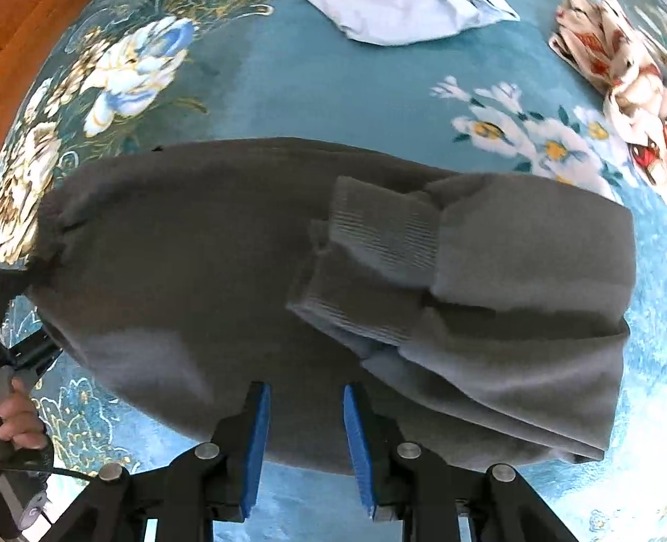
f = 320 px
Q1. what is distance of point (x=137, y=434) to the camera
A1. The camera is 21.1 cm from point (x=137, y=434).

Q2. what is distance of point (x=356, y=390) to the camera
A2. The camera is 10.6 cm from point (x=356, y=390).

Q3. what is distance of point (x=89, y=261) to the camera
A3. The camera is 19.5 cm from point (x=89, y=261).

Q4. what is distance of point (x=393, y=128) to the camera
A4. The camera is 23.2 cm from point (x=393, y=128).

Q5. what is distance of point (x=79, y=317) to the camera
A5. The camera is 17.9 cm from point (x=79, y=317).

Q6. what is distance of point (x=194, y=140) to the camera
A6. The camera is 25.3 cm from point (x=194, y=140).

